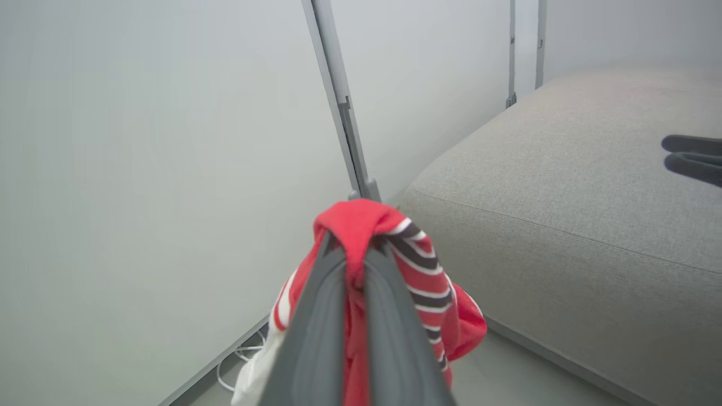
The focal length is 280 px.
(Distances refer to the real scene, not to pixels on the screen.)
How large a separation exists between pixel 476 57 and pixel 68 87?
125.8cm

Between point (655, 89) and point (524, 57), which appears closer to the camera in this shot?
point (655, 89)

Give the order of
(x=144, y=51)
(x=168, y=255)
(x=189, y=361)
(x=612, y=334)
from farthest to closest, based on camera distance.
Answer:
(x=189, y=361) > (x=168, y=255) > (x=144, y=51) > (x=612, y=334)

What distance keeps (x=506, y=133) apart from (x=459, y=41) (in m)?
0.598

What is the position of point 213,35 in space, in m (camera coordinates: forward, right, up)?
(0.497, -0.272, 0.295)

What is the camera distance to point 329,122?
0.716 meters

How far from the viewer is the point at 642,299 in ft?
1.004

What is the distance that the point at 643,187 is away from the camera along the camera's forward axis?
36.0cm

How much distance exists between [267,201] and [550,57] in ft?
4.567

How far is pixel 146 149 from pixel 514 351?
0.808 m

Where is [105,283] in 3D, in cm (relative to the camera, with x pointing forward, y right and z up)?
(46.1, -44.6, -15.5)

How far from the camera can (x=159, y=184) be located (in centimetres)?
49.0

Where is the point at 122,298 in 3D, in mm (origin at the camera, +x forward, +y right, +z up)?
(483, -433, -188)

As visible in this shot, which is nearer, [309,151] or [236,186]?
[236,186]

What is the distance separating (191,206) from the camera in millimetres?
534

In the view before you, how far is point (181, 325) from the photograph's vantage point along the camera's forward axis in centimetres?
56.4

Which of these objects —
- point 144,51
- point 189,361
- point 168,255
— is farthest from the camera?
point 189,361

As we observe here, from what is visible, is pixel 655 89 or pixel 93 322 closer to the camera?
pixel 93 322

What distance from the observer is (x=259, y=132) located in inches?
23.48

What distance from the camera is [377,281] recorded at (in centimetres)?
7.0

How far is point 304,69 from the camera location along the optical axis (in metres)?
0.636

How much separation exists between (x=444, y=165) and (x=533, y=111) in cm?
31.1

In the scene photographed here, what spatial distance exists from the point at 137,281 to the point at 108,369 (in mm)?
176
